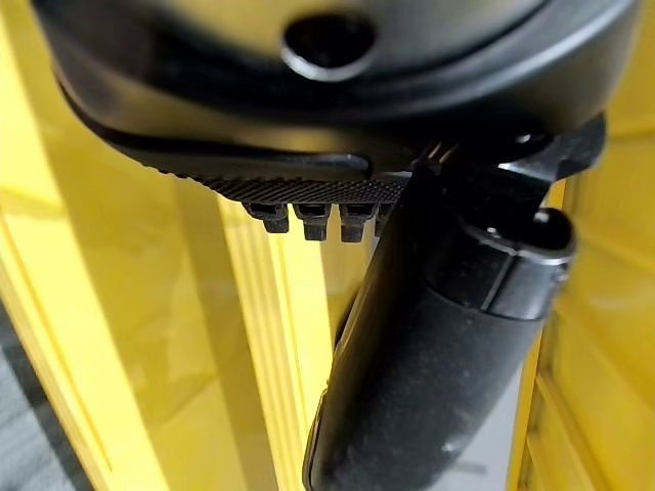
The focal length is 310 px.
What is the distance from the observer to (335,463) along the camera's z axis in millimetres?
76

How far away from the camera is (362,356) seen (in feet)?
0.220

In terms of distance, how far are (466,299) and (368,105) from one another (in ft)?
0.116

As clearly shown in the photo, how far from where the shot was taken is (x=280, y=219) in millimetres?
138

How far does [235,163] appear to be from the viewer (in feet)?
0.198

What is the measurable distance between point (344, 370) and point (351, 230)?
0.296 ft

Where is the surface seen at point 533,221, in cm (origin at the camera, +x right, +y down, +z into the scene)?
(3.3, -0.6, 5.3)

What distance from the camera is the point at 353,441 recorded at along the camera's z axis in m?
0.073

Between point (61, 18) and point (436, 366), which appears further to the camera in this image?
point (436, 366)

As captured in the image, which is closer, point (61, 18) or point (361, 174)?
point (61, 18)

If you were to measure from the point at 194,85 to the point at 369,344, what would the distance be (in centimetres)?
5.4

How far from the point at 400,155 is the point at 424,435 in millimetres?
58

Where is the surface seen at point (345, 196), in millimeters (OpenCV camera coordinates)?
(1, -18, 89)

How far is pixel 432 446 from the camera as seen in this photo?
2.63 inches

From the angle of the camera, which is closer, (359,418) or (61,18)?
(61,18)

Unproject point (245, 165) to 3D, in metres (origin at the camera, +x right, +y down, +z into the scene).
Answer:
(-0.019, -0.018, 0.060)

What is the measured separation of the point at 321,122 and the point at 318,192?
0.119 feet

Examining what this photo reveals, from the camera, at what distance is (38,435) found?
56.6 centimetres

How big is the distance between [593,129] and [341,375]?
6.9 cm

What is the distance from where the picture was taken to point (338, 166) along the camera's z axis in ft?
0.197

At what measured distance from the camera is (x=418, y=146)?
5.5 cm
